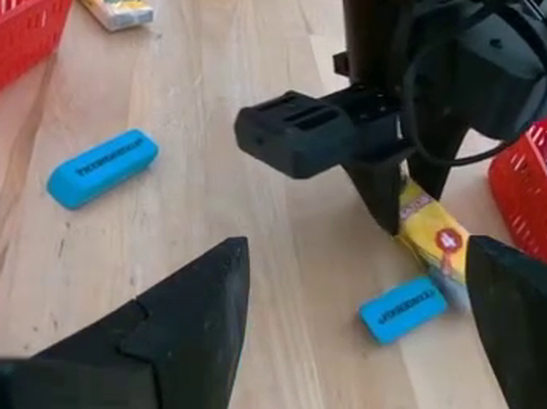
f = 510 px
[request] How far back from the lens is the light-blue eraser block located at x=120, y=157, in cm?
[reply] 27.5cm
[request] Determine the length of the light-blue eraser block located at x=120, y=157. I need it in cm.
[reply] 5.9cm
